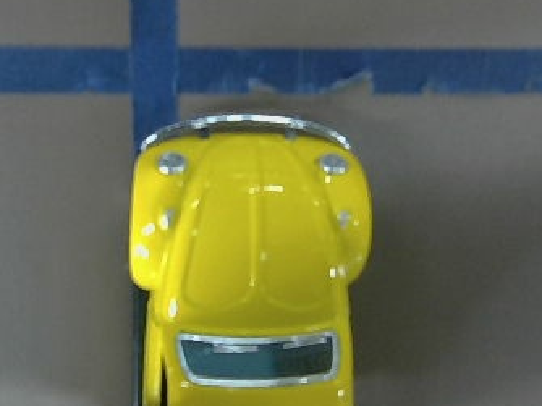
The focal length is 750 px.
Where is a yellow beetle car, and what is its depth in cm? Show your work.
Position in the image: (251, 209)
Opposite edges: (144, 343), (351, 343)
Apparent size = 351 - 144 = 207 px
True size: about 3.8 cm
Distance from the camera = focal length * true size / apparent size = 750 * 3.8 / 207 = 13.8 cm
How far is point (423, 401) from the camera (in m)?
0.175
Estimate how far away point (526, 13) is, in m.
0.159
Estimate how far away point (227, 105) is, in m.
0.161
